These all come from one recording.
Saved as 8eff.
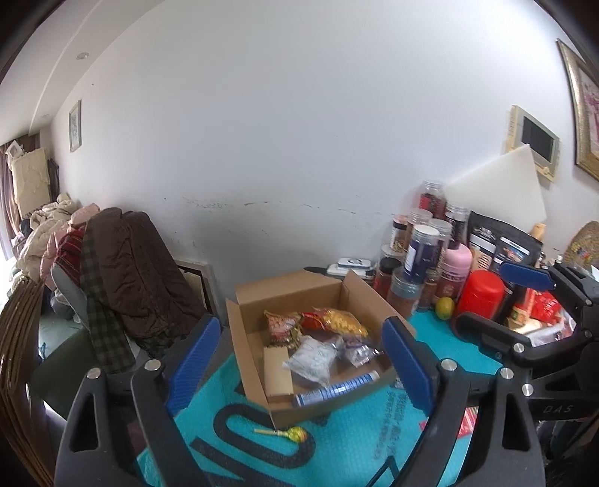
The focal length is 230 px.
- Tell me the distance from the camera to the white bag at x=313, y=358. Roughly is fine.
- 35 cm
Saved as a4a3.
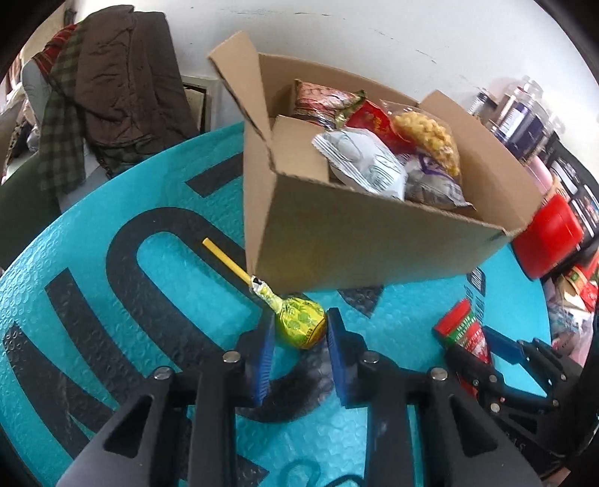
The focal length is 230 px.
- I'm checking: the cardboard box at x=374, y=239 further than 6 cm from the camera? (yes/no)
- Yes
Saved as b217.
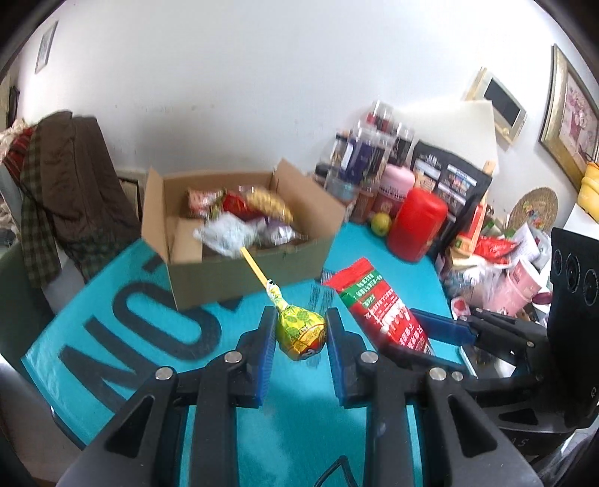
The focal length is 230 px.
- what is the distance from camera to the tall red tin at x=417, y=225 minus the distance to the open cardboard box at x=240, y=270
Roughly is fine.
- 16 cm
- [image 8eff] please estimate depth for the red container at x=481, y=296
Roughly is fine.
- 36 cm
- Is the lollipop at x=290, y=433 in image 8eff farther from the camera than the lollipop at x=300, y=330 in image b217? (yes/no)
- Yes
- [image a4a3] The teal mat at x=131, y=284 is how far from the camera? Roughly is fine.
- 11 cm
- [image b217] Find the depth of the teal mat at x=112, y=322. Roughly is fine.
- 22 cm
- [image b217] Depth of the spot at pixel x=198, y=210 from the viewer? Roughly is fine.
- 36 cm
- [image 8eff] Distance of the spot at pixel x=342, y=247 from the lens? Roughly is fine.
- 70 cm
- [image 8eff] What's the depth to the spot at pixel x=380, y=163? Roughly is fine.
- 55 cm
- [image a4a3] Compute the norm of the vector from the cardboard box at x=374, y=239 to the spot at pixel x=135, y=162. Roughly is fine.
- 65 cm
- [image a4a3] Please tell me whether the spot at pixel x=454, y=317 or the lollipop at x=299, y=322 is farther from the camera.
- The spot at pixel x=454, y=317
